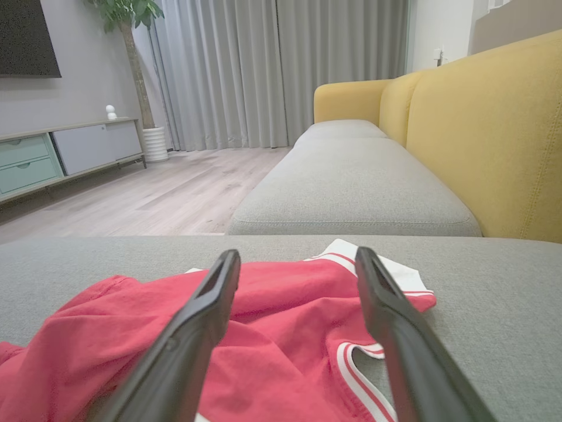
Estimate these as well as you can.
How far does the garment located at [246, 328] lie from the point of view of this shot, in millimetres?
216 mm
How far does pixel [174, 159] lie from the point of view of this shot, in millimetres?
3590 mm
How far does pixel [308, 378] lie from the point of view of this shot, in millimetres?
200 mm
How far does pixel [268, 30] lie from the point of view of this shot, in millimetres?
3528 mm
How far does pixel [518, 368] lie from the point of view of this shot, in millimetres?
199 mm
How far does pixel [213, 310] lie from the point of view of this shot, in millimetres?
82 mm
